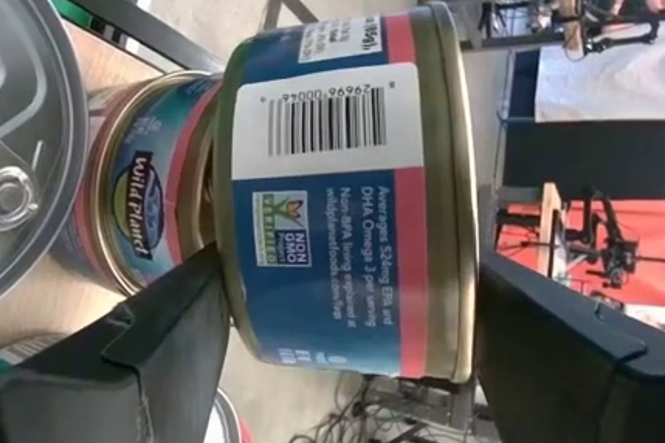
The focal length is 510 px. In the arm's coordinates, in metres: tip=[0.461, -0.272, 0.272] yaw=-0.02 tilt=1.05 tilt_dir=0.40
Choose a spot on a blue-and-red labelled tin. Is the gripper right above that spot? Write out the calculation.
Blue-and-red labelled tin: pixel (344, 171)
Going straight down, the gripper lands at: (136, 244)
Error right in the picture: about -0.020 m (measured parallel to the ground, though from here the point appears right of the landing spot)
Error up in the picture: about 0.021 m
Picture right, in the arm's axes = (cos(yaw), sin(yaw)) = (cos(-0.02), sin(-0.02)) = (1.000, -0.020)
Picture up, in the arm's axes = (-sin(yaw), cos(yaw)) = (0.020, 1.000)
Move = error right * picture right + error up * picture up = -0.020 * (1.000, -0.020) + 0.021 * (0.020, 1.000) = (-0.020, 0.021) m
Target = tip + move = (0.461, -0.272) + (-0.020, 0.021) = (0.441, -0.251) m
Distance to move = sqrt((-0.020)^2 + 0.021^2) = 0.029 m
Lined up (within 0.02 m)? 0.029 >= 0.02, so no
